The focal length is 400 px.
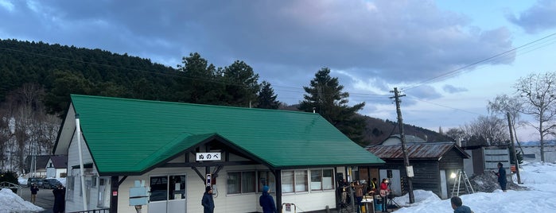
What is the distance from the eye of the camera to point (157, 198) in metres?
15.8

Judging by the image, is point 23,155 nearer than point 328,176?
No

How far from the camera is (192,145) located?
14914mm

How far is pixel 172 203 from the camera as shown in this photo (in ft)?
52.3

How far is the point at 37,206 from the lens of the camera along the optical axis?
25438mm

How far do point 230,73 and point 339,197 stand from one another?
107ft

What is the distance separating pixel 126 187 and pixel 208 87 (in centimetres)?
3120

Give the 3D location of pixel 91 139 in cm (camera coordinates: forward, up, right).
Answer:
(1523, -127, -715)

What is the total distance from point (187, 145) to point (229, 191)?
3.84 meters

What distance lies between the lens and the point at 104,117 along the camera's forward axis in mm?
17156

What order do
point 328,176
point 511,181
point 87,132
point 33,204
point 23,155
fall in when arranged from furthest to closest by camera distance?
point 23,155 → point 511,181 → point 33,204 → point 328,176 → point 87,132

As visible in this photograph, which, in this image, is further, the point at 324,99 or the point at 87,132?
the point at 324,99

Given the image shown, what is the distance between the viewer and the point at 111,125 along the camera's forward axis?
1677 centimetres

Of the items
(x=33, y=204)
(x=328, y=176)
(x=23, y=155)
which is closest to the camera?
(x=328, y=176)

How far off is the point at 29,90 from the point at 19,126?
341 inches

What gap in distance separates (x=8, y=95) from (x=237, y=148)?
75699 mm

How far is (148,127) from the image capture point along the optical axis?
17.7 m

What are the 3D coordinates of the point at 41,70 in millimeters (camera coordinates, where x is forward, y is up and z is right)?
(77750, 7096, -46319)

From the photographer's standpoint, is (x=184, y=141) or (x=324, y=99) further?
(x=324, y=99)

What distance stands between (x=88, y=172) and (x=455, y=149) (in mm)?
22102

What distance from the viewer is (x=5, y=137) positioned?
6656 cm

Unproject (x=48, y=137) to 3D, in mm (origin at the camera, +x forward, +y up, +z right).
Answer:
(76188, -5884, -44165)

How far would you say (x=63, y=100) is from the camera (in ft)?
147
